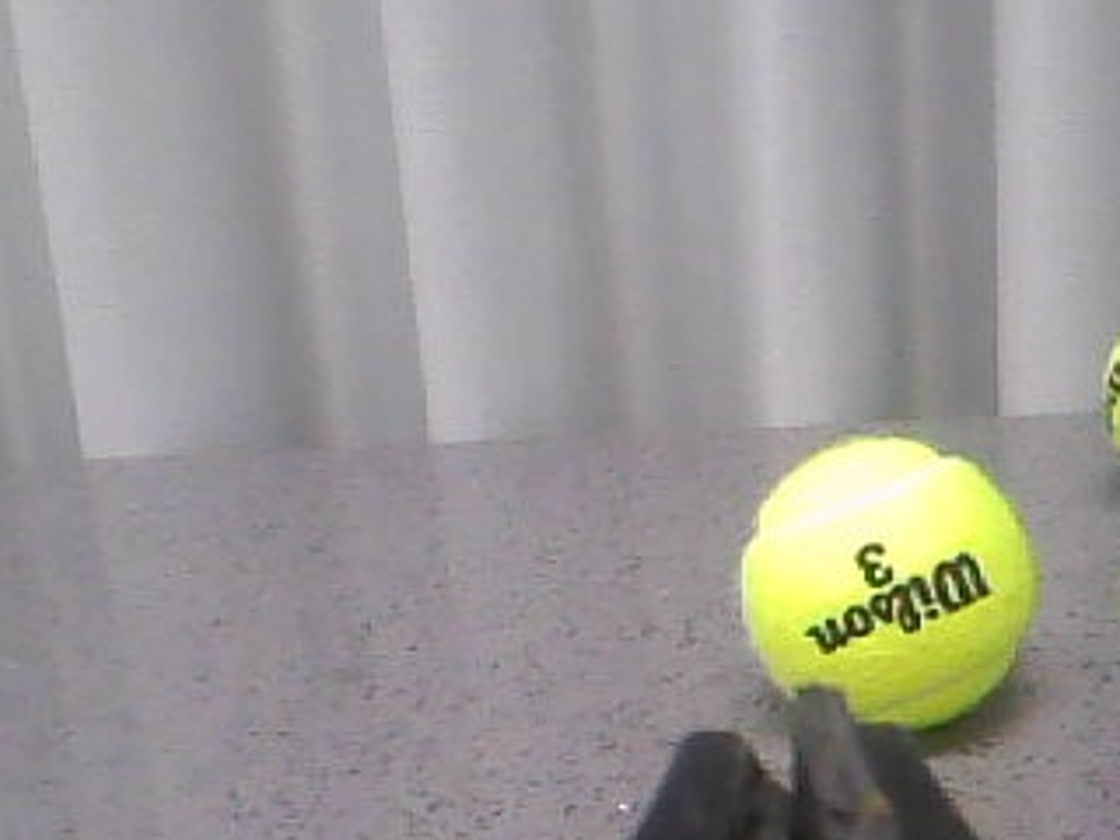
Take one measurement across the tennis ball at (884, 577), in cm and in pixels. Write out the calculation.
True size ≈ 6.5 cm
Edge pixels: (756, 530), (1025, 630)
Size in pixels = √((1025 − 756)² + (630 − 530)²) = 287 px
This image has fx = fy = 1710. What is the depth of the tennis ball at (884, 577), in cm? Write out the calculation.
Depth = focal length × true size / size in pixels = 1710 × 6.5 / 287 = 38.7 cm
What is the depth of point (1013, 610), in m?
0.386
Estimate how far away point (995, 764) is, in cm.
38.3
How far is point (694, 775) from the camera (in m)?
0.112
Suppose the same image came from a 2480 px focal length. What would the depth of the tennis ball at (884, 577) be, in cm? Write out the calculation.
Depth = focal length × true size / size in pixels = 2480 × 6.5 / 287 = 56.2 cm
